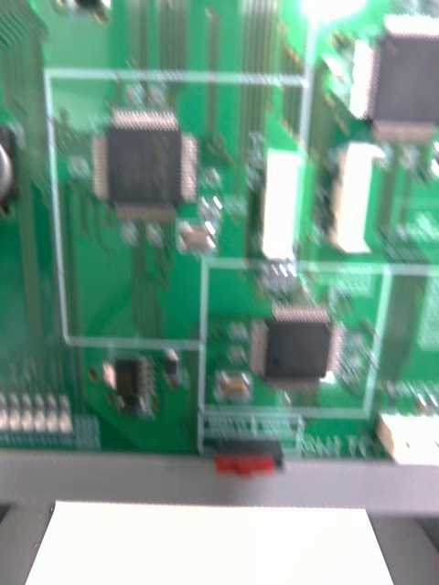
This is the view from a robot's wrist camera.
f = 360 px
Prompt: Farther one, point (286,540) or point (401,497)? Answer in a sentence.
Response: Measured from the camera, the farther of point (286,540) and point (401,497) is point (286,540).

